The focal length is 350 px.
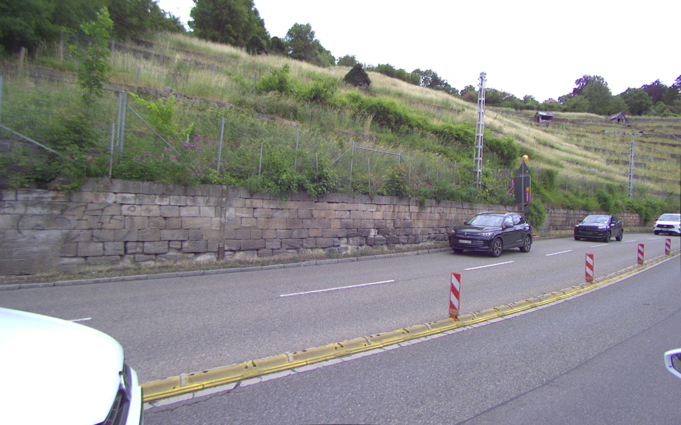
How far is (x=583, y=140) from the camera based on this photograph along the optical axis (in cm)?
6855

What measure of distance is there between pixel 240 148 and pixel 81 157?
4600 mm

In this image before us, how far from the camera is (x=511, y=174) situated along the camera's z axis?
70.6 ft

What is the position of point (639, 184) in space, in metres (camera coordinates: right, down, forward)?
(32.61, -3.21, 38.47)

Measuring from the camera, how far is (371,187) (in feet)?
41.6

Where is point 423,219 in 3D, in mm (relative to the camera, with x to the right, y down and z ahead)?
(3387, 179, 14748)

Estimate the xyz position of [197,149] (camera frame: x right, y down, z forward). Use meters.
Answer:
(-3.92, -1.70, 9.40)

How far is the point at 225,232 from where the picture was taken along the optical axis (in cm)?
986

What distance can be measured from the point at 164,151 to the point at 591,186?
3622 cm

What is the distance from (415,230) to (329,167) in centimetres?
438

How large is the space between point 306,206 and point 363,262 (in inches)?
99.0

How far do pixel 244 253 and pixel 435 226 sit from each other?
865 cm

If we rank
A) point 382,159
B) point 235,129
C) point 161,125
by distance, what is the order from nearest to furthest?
1. point 161,125
2. point 235,129
3. point 382,159

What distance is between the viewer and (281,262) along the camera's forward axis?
10.2 m

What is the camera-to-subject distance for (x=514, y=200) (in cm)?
2142

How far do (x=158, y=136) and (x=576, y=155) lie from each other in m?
55.6

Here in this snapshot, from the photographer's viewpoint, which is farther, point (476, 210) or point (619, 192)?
point (619, 192)

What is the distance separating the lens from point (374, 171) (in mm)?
14880

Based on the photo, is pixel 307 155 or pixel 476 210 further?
pixel 476 210

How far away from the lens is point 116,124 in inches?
422

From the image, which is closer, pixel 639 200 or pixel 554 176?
pixel 554 176

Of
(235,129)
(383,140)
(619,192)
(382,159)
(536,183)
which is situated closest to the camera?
(235,129)

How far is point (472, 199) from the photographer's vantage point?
18.0 m
